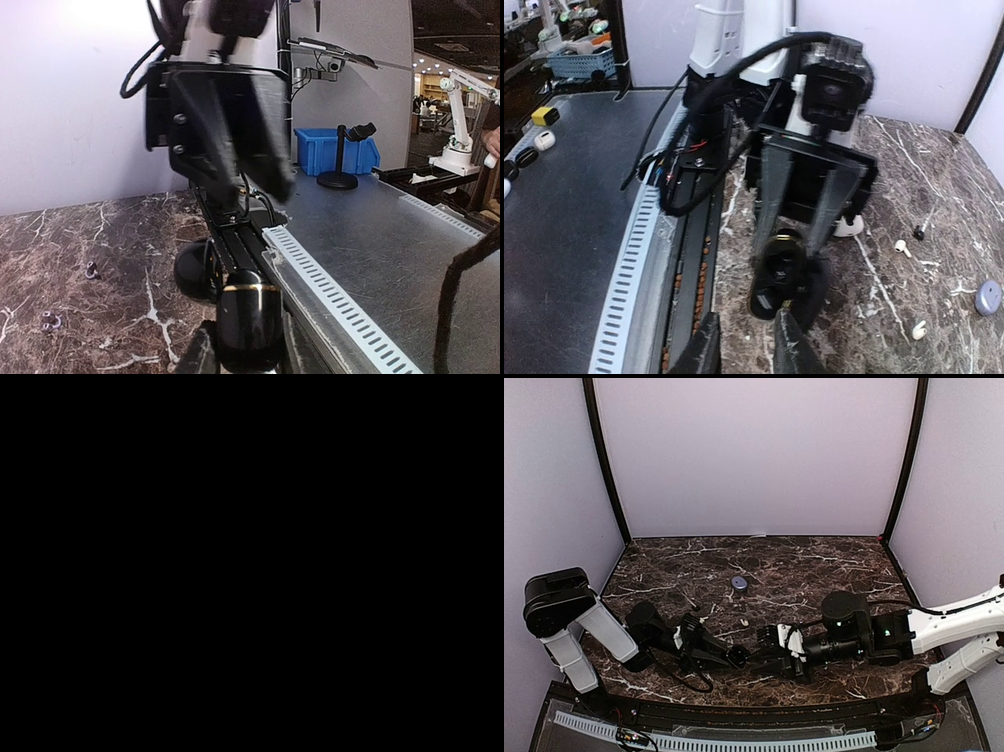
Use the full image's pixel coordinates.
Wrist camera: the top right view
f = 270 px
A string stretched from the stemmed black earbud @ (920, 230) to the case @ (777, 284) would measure 35 centimeters.
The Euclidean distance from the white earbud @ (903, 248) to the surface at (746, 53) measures 34 centimeters.
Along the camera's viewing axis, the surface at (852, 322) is 27 centimeters out.
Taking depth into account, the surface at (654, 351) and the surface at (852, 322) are 23 centimeters apart.
